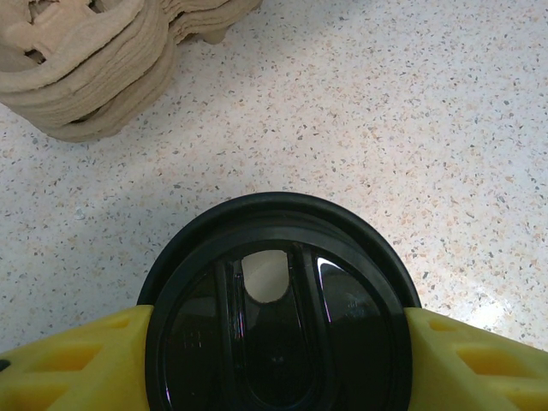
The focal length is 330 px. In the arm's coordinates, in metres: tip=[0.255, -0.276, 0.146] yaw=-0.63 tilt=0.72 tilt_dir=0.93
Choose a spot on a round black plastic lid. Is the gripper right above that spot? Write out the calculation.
Round black plastic lid: at (274, 256)
Going straight down, the gripper lands at: (278, 327)
Offset right in the image ≈ -0.001 m
Offset up in the image ≈ 0.019 m
Image right, in the arm's axes = (cos(yaw), sin(yaw)) = (cos(-0.63), sin(-0.63)) = (0.808, -0.589)
Image up, in the arm's axes = (-sin(yaw), cos(yaw)) = (0.589, 0.808)
Move = offset right * image right + offset up * image up = -0.001 * (0.808, -0.589) + 0.019 * (0.589, 0.808) = (0.010, 0.016) m
New position = tip + move = (0.255, -0.276) + (0.010, 0.016) = (0.265, -0.260) m
Distance to move = sqrt(0.010^2 + 0.016^2) = 0.019 m
Lined up (within 0.02 m)? 0.019 < 0.02, so yes
